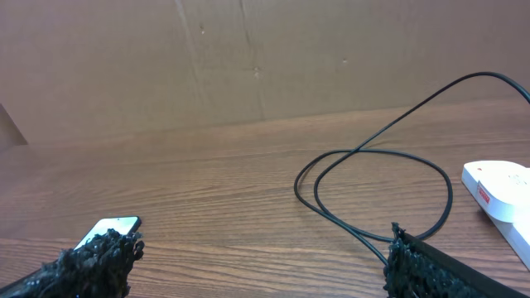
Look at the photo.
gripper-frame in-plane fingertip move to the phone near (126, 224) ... left: 0.201 meters, then down: 0.194 meters
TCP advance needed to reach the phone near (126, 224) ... 0.236 meters
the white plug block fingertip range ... 0.310 meters
